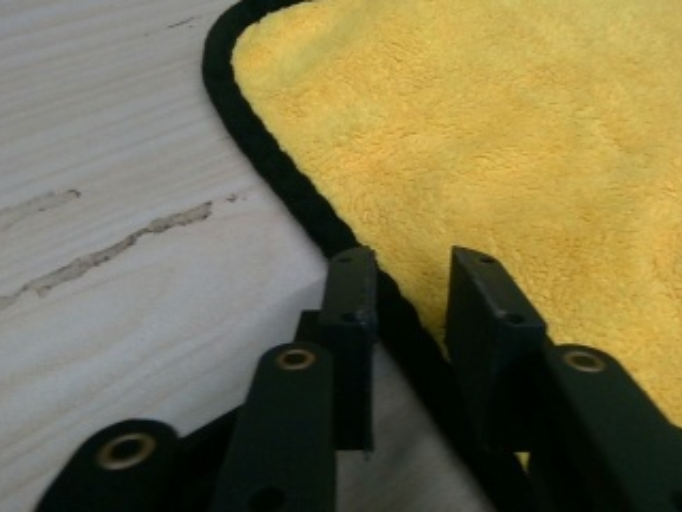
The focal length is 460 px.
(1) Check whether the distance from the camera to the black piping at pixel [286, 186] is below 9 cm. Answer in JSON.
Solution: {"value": false}
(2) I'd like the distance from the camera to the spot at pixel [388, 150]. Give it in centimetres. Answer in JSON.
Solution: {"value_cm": 14.1}
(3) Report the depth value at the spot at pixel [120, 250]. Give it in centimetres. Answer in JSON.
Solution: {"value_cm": 12.4}
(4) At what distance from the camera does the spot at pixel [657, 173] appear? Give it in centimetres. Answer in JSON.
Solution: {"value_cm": 13.7}
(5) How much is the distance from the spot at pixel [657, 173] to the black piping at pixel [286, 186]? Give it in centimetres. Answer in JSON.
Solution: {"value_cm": 11.4}
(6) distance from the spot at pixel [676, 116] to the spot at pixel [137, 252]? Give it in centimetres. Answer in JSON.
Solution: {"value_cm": 17.5}
